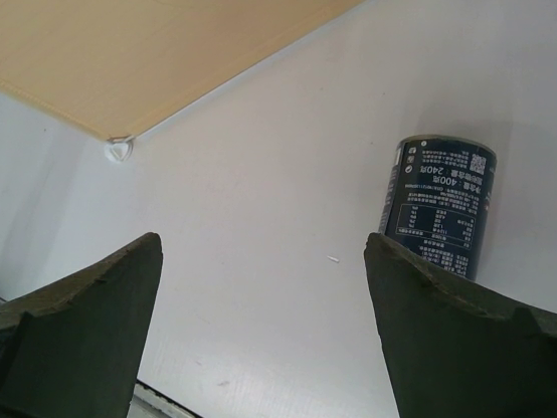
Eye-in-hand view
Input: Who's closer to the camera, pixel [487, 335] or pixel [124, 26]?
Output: pixel [487, 335]
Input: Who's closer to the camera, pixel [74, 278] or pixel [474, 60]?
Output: pixel [74, 278]
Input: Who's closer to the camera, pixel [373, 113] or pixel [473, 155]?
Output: pixel [473, 155]
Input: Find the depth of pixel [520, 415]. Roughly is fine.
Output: 65 millimeters
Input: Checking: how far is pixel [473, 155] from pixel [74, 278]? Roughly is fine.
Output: 260 millimeters
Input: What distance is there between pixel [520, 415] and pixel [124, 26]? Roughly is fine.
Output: 375 millimeters
